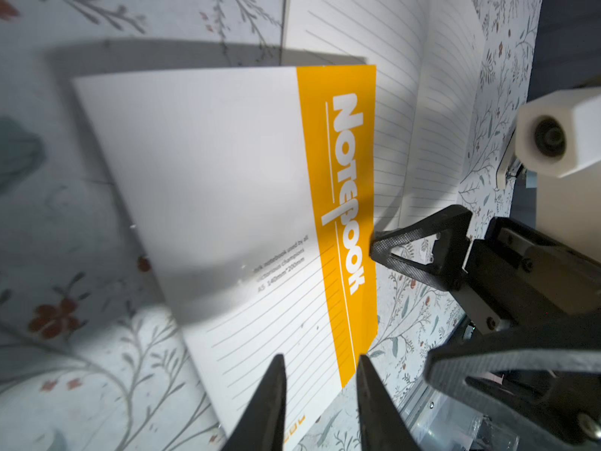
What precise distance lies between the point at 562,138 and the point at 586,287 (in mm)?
66

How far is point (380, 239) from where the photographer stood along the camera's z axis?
0.600ft

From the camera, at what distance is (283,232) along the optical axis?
0.437 ft

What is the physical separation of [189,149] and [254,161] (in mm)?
26

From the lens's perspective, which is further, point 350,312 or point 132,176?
point 350,312

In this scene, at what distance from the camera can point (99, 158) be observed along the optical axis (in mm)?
91

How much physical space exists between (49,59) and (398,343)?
0.312 m

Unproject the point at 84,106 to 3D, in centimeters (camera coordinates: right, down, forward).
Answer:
(-6.8, -3.5, 8.6)

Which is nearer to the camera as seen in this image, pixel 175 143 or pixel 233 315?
pixel 175 143

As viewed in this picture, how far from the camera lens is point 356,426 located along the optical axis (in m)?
0.242

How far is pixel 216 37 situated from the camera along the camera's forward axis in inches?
4.12

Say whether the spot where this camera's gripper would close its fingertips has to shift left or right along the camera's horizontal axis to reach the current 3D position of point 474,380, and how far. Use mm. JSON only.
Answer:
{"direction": "right", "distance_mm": 65}

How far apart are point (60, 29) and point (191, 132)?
0.041 meters

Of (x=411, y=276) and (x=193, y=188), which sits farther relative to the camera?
(x=411, y=276)

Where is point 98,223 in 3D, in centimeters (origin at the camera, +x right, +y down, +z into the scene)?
(-7.0, -0.1, 9.4)

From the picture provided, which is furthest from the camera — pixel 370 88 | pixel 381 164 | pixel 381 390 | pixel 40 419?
pixel 381 164

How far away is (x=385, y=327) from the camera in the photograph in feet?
0.805

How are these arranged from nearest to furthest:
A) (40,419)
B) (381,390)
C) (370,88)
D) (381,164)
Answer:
(381,390)
(40,419)
(370,88)
(381,164)

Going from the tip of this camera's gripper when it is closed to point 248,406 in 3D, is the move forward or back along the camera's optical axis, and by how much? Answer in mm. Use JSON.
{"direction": "back", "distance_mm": 23}

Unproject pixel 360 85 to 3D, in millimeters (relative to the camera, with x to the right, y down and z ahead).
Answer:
(36, -77, 146)

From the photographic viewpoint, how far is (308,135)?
0.424 feet

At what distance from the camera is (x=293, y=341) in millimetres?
155

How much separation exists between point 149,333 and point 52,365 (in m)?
0.028

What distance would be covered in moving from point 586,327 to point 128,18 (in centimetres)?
19.1

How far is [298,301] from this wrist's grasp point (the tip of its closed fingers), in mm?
58

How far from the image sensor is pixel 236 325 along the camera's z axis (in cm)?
13.1

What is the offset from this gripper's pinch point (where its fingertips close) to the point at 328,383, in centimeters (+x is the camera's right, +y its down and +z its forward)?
(1.4, 6.1, 9.5)
